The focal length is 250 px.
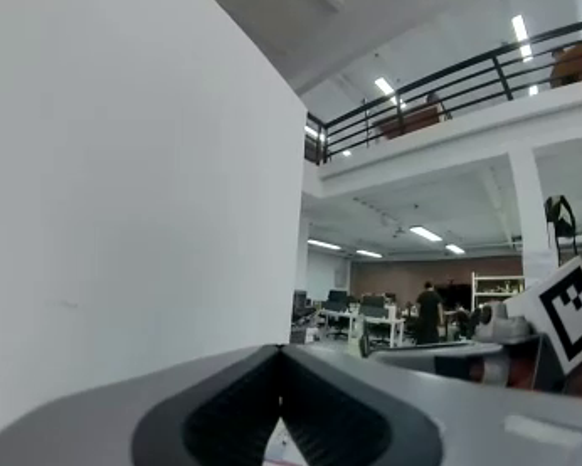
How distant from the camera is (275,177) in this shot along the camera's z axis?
104.9 centimetres

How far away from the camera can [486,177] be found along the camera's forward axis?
2.68 m

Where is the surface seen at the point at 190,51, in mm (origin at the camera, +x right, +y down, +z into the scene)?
(-387, -714, 825)

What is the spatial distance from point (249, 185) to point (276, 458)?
85.8cm

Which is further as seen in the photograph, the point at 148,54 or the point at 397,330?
the point at 397,330

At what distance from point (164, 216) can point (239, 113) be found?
20.67 inches

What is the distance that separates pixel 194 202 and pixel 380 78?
5.75 metres

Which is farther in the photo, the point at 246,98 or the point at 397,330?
the point at 397,330

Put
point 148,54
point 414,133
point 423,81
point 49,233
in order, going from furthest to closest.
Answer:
point 423,81, point 414,133, point 148,54, point 49,233

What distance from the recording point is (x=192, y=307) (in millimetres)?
758

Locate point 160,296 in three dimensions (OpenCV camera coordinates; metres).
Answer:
(-0.386, 0.192, 0.694)

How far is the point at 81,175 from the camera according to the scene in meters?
0.57

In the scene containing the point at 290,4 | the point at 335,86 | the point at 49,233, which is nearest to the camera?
the point at 49,233

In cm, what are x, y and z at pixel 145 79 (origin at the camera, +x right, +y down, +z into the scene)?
(-48.9, -52.0, 70.6)

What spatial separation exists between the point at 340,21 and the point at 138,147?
207.69 inches

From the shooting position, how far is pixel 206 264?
31.75 inches

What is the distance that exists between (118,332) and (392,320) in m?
5.83

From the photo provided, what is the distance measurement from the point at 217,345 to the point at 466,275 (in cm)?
694.1

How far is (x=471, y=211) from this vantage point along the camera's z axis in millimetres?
3923

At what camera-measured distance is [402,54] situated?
16.077ft

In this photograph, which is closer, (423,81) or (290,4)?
(423,81)

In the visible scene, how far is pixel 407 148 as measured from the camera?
102.94 inches

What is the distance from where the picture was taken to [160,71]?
0.74m
